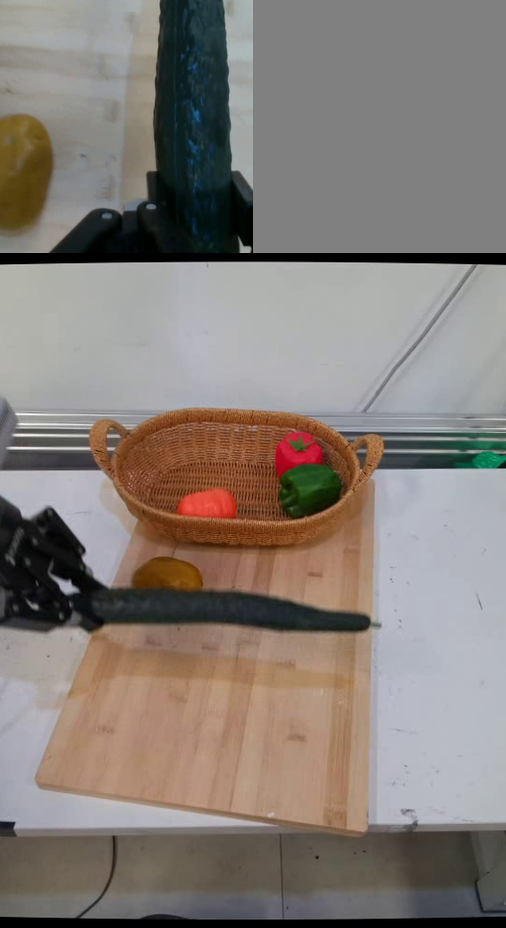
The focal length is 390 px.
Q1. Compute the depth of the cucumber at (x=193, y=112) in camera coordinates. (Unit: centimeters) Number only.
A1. 15.9

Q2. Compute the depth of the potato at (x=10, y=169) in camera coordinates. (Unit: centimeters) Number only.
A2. 29.4

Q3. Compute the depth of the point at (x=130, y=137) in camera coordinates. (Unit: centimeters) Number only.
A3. 35.2

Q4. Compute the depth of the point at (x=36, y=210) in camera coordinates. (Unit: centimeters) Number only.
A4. 31.2

